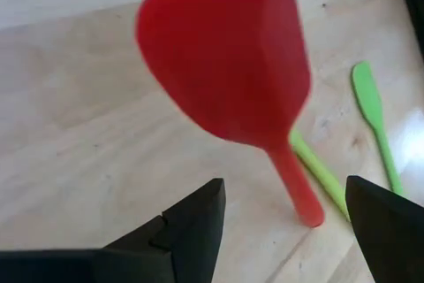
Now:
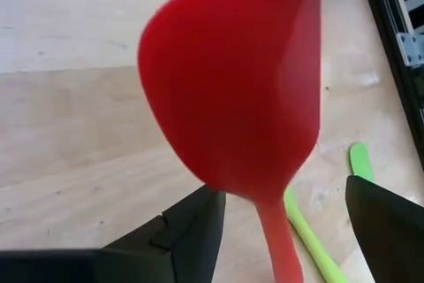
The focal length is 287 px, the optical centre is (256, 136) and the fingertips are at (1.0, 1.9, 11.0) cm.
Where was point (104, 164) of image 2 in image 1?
[98, 120]
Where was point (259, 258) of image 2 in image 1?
[270, 189]
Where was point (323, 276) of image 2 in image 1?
[332, 197]
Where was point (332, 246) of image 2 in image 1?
[338, 168]
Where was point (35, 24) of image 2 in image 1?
out of view
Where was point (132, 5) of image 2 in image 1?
out of view
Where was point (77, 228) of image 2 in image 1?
[85, 186]
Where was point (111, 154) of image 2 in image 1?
[103, 109]
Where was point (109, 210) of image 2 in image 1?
[113, 164]
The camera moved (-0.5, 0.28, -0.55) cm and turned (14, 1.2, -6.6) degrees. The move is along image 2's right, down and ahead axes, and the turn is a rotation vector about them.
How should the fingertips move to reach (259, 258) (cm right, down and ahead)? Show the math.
Match in image 1: (270, 189)
Lens distortion: small
Corrected for the turn = (270, 189) rotated by (-14, -1.2, 6.6) degrees = (254, 267)
Disparity in y = 267 − 258 = 9 px, too small to triangulate
Estimated depth ≈ 18.6 cm
Right of the camera = (x − centre x) × depth ÷ focal length = (259 − 256) × 18.6 ÷ 287 = 0.2 cm
Down from the camera = (y − centre y) × depth ÷ focal length = (258 − 136) × 18.6 ÷ 287 = 7.9 cm
From the fingertips = (right, down, depth) − fingertips = (0.2, 7.9, 18.6) − (1.0, 1.9, 11.0) = (-0.8, 6.0, 7.6) cm
Between the fingers? no
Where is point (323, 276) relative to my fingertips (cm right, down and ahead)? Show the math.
Match in image 1: (332, 197)
Lens distortion: small
Corrected for the turn = (332, 197) rotated by (-14, -1.2, 6.6) degrees = (320, 284)
Disparity in y = 284 − 276 = 8 px, too small to triangulate
Estimated depth ≈ 22.4 cm
Right of the camera = (x − centre x) × depth ÷ focal length = (323 − 256) × 22.4 ÷ 287 = 5.2 cm
Down from the camera = (y − centre y) × depth ÷ focal length = (276 − 136) × 22.4 ÷ 287 = 10.9 cm
From the fingertips = (right, down, depth) − fingertips = (5.2, 10.9, 22.4) − (1.0, 1.9, 11.0) = (4.2, 9.0, 11.4) cm
Between the fingers? no
